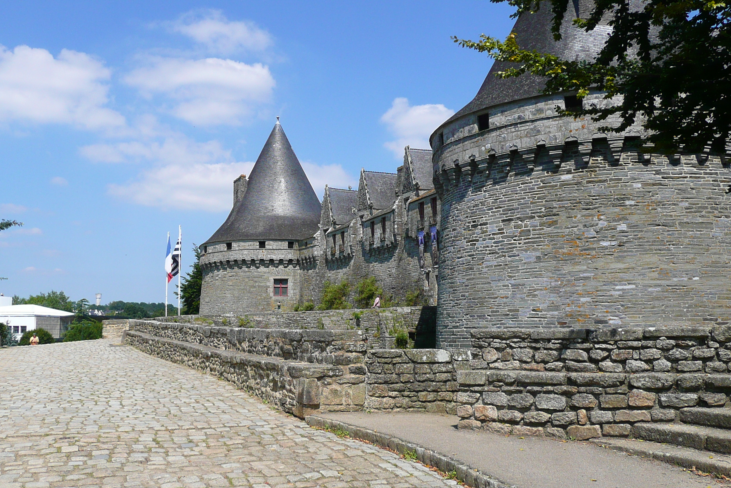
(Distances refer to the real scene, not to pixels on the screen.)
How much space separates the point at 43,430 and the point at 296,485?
3.45 metres

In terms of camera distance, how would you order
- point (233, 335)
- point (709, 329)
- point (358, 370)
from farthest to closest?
point (233, 335), point (358, 370), point (709, 329)

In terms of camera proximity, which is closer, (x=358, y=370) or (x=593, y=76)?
(x=593, y=76)

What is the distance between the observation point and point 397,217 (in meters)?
29.4

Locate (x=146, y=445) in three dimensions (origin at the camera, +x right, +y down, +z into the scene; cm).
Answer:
(-205, 188, 595)

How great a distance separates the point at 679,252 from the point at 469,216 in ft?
15.0

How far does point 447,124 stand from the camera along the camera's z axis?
17.0 metres

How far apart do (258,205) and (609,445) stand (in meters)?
37.8

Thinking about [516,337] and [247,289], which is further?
[247,289]

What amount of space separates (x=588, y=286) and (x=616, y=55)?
7.19 m

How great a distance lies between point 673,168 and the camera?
45.9 ft

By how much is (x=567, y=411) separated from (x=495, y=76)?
39.6 feet

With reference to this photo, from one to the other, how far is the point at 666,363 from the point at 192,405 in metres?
5.71

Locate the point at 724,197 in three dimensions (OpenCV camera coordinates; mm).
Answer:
(7599, -988, 13997)

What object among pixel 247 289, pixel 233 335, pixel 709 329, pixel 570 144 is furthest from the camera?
pixel 247 289

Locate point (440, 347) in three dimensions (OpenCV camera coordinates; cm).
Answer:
(186, 257, 1610)

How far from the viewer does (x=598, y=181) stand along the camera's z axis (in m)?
14.1

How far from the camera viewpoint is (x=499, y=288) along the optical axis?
48.5ft

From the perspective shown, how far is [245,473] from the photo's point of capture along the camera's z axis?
5.00m

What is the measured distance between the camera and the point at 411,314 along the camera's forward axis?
2332 cm

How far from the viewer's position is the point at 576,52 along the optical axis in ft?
50.5

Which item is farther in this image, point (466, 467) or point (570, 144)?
point (570, 144)

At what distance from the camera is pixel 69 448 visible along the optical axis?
577 centimetres
